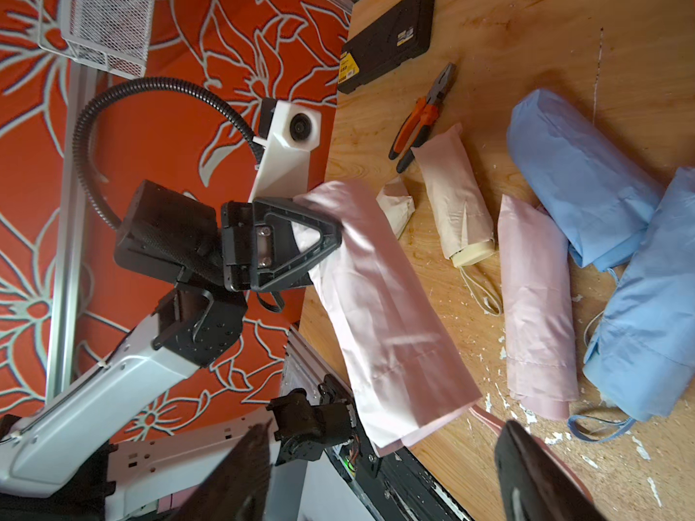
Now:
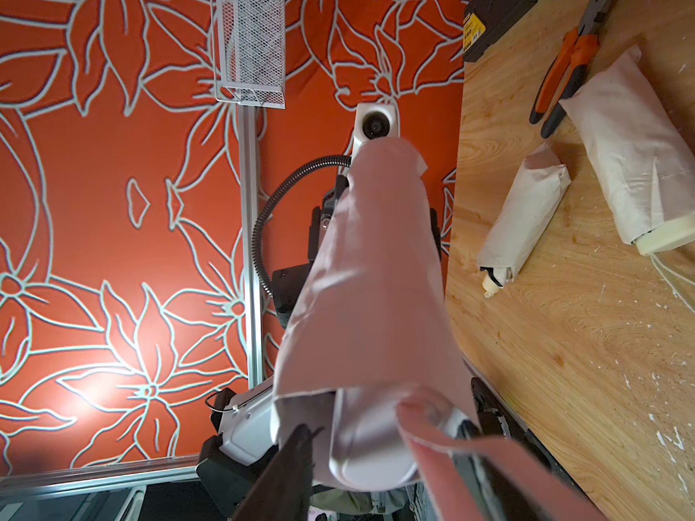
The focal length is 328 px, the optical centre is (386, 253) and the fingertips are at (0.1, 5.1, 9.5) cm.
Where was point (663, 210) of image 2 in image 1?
[468, 237]
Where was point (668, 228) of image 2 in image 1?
[469, 250]
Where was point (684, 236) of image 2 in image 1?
[477, 256]
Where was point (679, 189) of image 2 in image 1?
[476, 225]
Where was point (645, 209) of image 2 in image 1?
[458, 236]
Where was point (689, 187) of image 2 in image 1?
[482, 224]
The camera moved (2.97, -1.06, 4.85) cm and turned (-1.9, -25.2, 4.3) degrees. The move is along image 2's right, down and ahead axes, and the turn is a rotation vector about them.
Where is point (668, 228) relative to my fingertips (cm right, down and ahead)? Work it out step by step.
In image 1: (469, 250)
Lens distortion: small
With the camera's turn undone = (469, 250) rotated by (1.9, 25.2, -4.3) degrees = (654, 223)
Parallax in x = 654 − 668 = -14 px
Pixels from centre = 654 − 386 = 268 px
Depth = (focal length × move right − pixels from centre × move ahead) / parallax = (328 × 2.97 − 268 × 4.85) / (-14) = (974.16 − 1299.8) / (-14) = -325.64 / (-14) = 23.3 cm
Right of the camera ≈ 20.1 cm
Down from the camera ≈ -1.6 cm
From the fingertips = (right, down, depth) − fingertips = (20.1, -1.6, 23.3) − (0.1, 5.1, 9.5) = (20.0, -6.7, 13.8) cm
Between the fingers? no
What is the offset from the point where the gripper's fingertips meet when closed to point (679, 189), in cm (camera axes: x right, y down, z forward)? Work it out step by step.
In image 1: (476, 225)
Lens distortion: small
With the camera's turn undone = (476, 225) rotated by (1.9, 25.2, -4.3) degrees = (663, 190)
Parallax in x = 663 − 679 = -16 px
Pixels from centre = 663 − 386 = 277 px
Depth = (focal length × move right − pixels from centre × move ahead) / parallax = (328 × 2.97 − 277 × 4.85) / (-16) = (974.16 − 1343.45) / (-16) = -369.29 / (-16) = 23.1 cm
Right of the camera ≈ 20.7 cm
Down from the camera ≈ -4.2 cm
From the fingertips = (right, down, depth) − fingertips = (20.7, -4.2, 23.1) − (0.1, 5.1, 9.5) = (20.6, -9.3, 13.6) cm
Between the fingers? no
